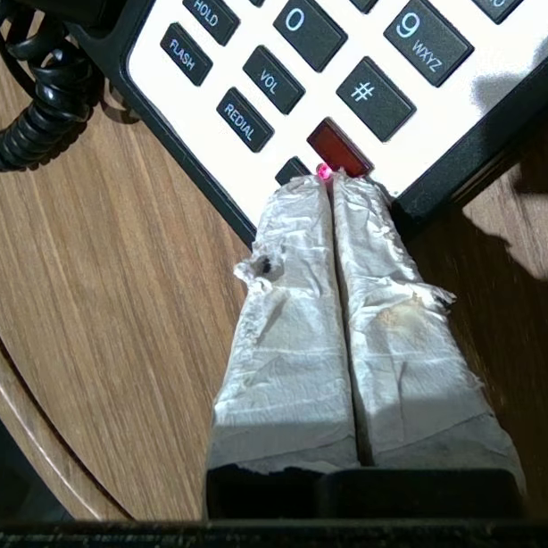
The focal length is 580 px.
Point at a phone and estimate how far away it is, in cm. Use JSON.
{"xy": [321, 37], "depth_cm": 11.8}
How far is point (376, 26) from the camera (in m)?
0.112
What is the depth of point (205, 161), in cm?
14.7
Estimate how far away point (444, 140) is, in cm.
11.1
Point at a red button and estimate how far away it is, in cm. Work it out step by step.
Pixel: (329, 143)
Edge pixels: (316, 128), (360, 176)
Size in the image = √((360 - 316)² + (176 - 128)²) = 65 px
Physical size ≈ 1.4 cm
Distance = focal length · physical size / size in the image = 580 · 1.4 / 65 = 12.5 cm
